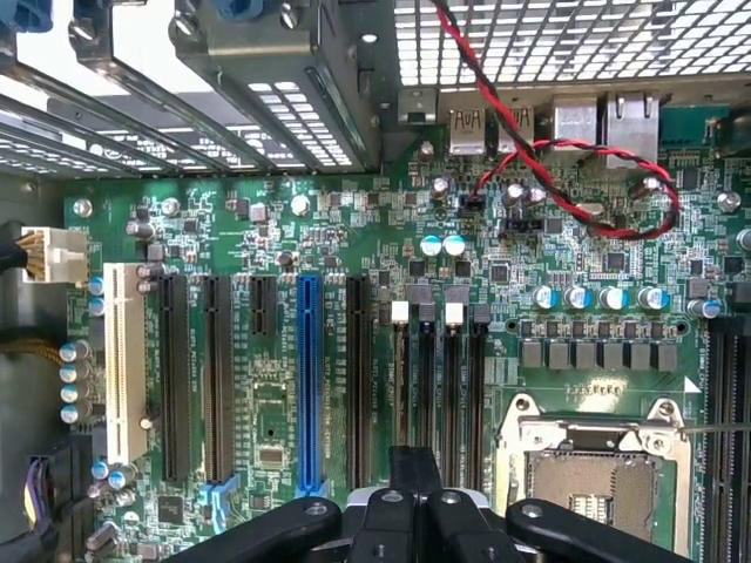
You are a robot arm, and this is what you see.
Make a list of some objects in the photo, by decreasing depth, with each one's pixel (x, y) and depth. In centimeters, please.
silver cylindrical capacitor: [79, 350]; 20.4 cm
silver cylindrical capacitor: [78, 371]; 20.3 cm
green computer motherboard: [340, 319]; 19.9 cm
black expansion slot: [218, 365]; 19.8 cm
black expansion slot: [171, 290]; 19.6 cm
silver cylindrical capacitor: [137, 230]; 19.4 cm
white pci slot: [124, 312]; 19.3 cm
blue expansion slot: [310, 304]; 19.2 cm
black memory slot: [451, 413]; 19.1 cm
white power connector: [65, 252]; 19.1 cm
black expansion slot: [475, 381]; 18.9 cm
black expansion slot: [358, 287]; 18.9 cm
silver cylindrical capacitor: [543, 297]; 18.2 cm
black expansion slot: [728, 458]; 18.1 cm
silver cylindrical capacitor: [579, 298]; 18.0 cm
silver cylindrical capacitor: [743, 238]; 17.9 cm
silver cylindrical capacitor: [611, 298]; 17.8 cm
silver cylindrical capacitor: [513, 194]; 17.8 cm
silver cylindrical capacitor: [649, 298]; 17.7 cm
silver cylindrical capacitor: [705, 309]; 17.5 cm

